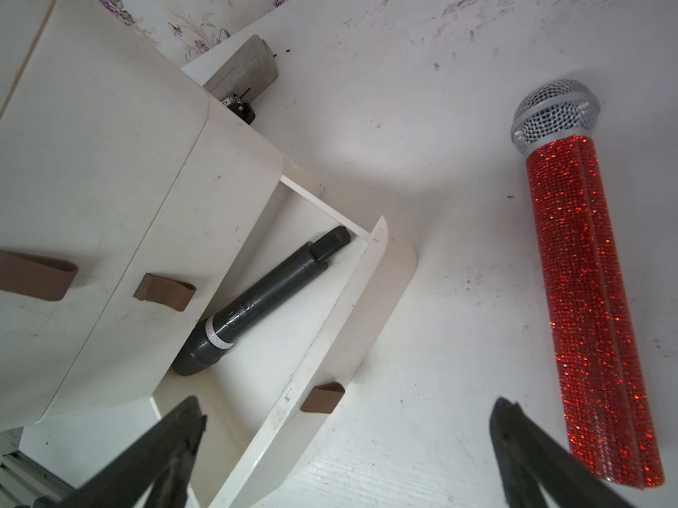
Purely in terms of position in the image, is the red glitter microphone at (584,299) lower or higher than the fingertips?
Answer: Higher
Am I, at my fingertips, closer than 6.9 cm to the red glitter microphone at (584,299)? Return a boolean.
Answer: False
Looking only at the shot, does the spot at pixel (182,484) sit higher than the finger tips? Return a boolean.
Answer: False
